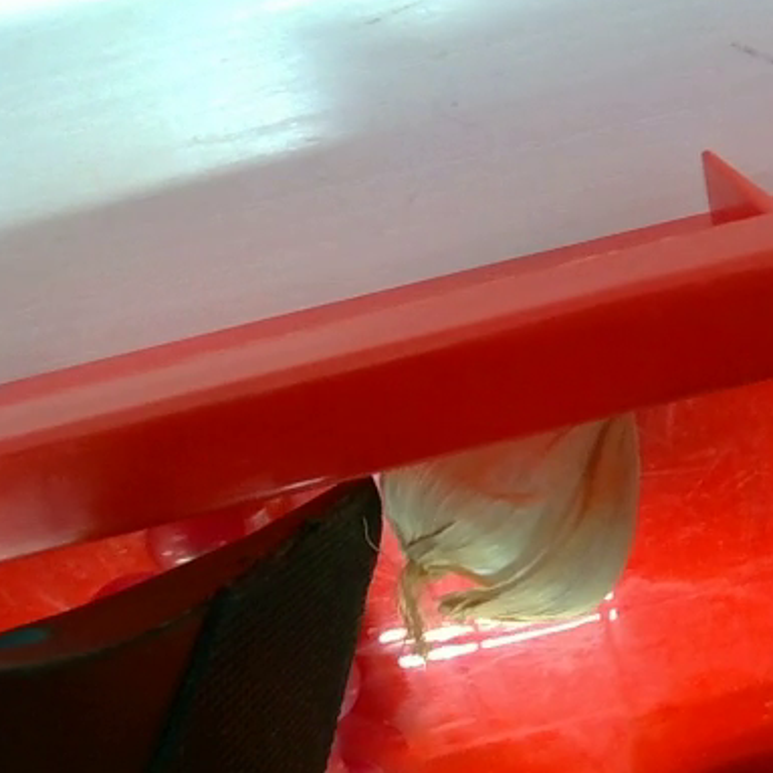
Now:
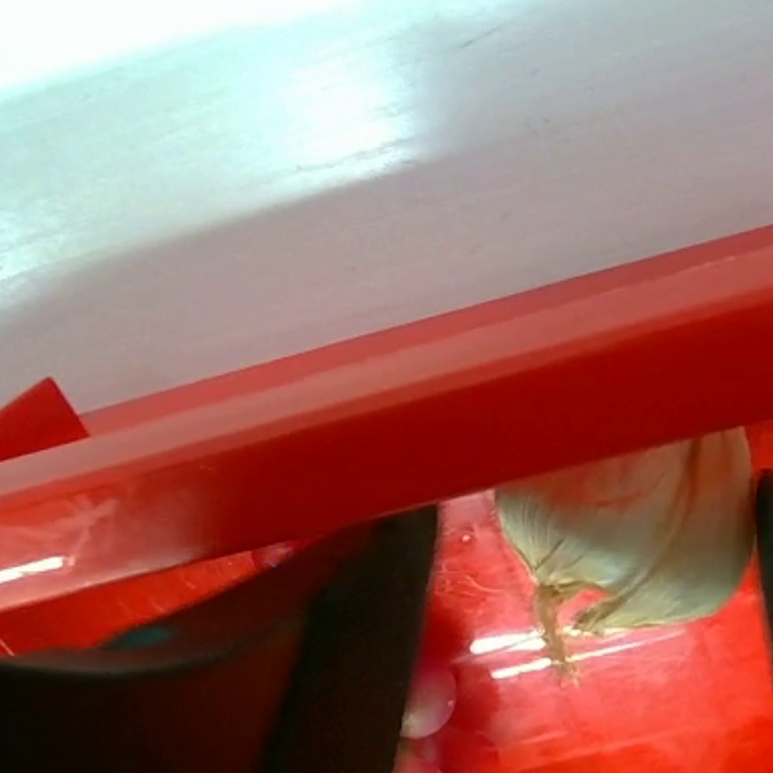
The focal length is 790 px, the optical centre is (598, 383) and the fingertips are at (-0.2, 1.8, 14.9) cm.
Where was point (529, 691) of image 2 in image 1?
[436, 679]
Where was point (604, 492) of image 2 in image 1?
[505, 485]
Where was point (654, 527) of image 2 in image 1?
[553, 516]
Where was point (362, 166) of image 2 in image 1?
[263, 141]
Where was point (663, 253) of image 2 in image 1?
[565, 245]
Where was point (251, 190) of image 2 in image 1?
[145, 160]
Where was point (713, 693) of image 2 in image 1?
[619, 680]
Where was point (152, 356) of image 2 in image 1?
[38, 333]
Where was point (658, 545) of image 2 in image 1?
[557, 534]
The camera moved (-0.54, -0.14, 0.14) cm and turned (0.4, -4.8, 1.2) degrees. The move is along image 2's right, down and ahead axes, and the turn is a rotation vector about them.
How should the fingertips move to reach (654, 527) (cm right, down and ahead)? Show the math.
In image 1: (553, 516)
Lens distortion: small
Without the rotation = (553, 516) rotated by (-0.4, 4.8, -1.2) degrees = (622, 522)
Disparity in x = 622 − 654 = -32 px
Pixels from centre = 622 − 598 = 24 px
Depth = (focal length × move right − pixels from centre × move ahead) / disparity = (790 × (-0.54) − 24 × 0.14) / (-32) = (-426.6 − 3.36) / (-32) = -429.96 / (-32) = 13.4 cm
Right of the camera = (x − centre x) × depth / focal length = (654 − 598) × 13.4 / 790 = 0.9 cm
Down from the camera = (y − centre y) × depth / focal length = (527 − 383) × 13.4 / 790 = 2.4 cm
Offset = (right, down, depth) − fingertips = (0.9, 2.4, 13.4) − (-0.2, 1.8, 14.9) = (1.1, 0.6, -1.5) cm
Between the fingers? yes
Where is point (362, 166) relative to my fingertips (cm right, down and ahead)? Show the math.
In image 1: (263, 141)
Lens distortion: small
Without the rotation = (263, 141) rotated by (-0.4, 4.8, -1.2) degrees = (334, 161)
Disparity in x = 334 − 362 = -28 px
Pixels from centre = 334 − 598 = -264 px
Depth = (focal length × move right − pixels from centre × move ahead) / disparity = (790 × (-0.54) − (-264) × 0.14) / (-28) = (-426.6 − (-36.96)) / (-28) = -389.64 / (-28) = 13.9 cm
Right of the camera = (x − centre x) × depth / focal length = (362 − 598) × 13.9 / 790 = -4.2 cm
Down from the camera = (y − centre y) × depth / focal length = (166 − 383) × 13.9 / 790 = -3.8 cm
Offset = (right, down, depth) − fingertips = (-4.2, -3.8, 13.9) − (-0.2, 1.8, 14.9) = (-4.0, -5.6, -1.0) cm
Between the fingers? no
